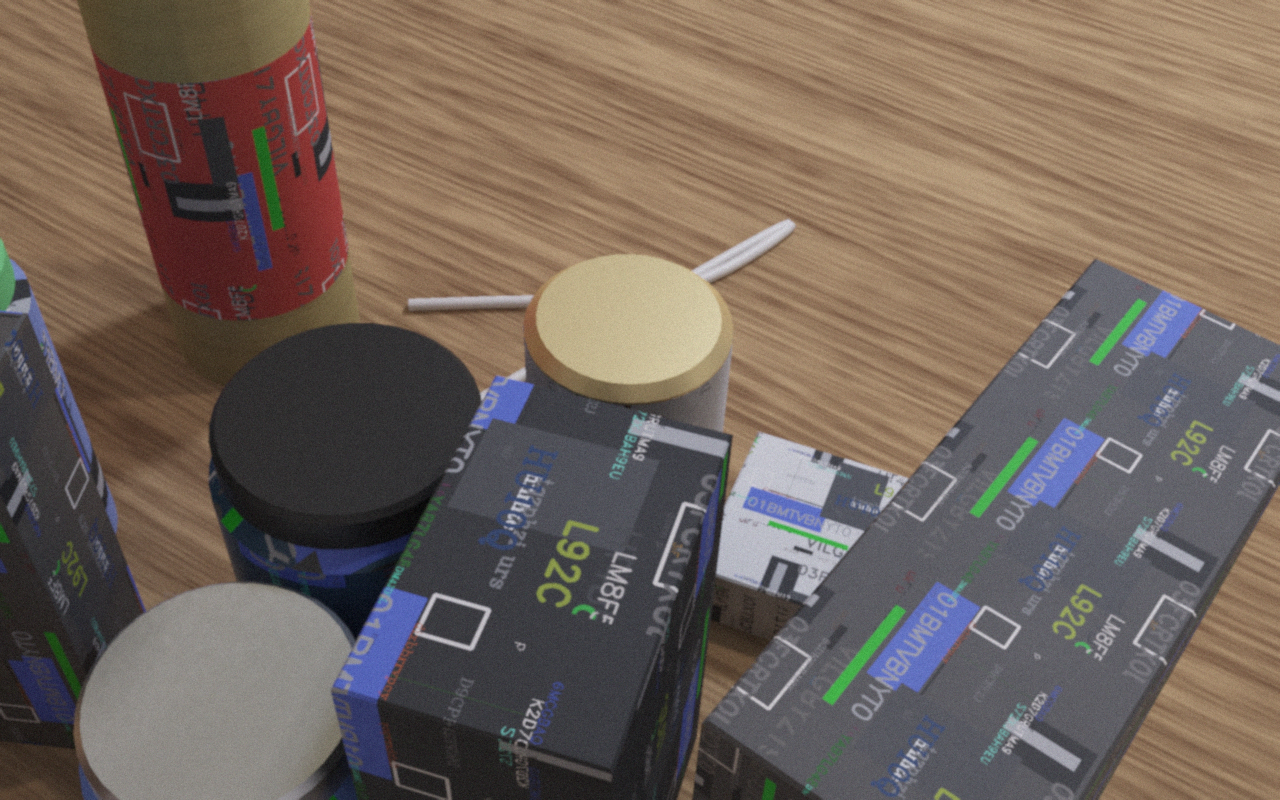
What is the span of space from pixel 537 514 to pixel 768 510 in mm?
182

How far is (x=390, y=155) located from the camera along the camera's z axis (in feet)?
2.263

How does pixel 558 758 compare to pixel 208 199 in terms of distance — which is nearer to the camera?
pixel 558 758

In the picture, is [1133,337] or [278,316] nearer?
[1133,337]

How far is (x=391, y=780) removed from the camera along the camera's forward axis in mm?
337

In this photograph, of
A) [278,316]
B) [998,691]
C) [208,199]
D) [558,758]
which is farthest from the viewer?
[278,316]

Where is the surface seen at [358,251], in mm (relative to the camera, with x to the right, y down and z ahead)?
(-127, -67, 643)

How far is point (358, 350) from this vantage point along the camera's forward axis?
16.74 inches

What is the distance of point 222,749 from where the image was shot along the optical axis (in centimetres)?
35.4

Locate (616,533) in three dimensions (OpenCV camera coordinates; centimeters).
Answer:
(-0.6, 3.2, 34.3)

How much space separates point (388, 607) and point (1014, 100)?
20.51 inches

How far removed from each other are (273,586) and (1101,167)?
1.581 feet

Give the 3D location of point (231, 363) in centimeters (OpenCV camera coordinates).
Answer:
(-16.4, -1.5, 57.3)

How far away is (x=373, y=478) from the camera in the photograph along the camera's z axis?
1.288 feet

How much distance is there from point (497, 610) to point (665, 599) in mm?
39

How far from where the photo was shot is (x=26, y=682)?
442mm

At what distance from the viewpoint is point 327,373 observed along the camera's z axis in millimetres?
419

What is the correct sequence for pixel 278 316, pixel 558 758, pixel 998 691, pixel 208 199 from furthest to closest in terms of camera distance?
1. pixel 278 316
2. pixel 208 199
3. pixel 558 758
4. pixel 998 691

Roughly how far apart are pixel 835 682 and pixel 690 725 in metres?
0.210

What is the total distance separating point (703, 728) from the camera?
0.793 ft

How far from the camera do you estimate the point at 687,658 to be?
391mm

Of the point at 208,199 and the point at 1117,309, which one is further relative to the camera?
the point at 208,199

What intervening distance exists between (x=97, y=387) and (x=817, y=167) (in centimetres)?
34.5
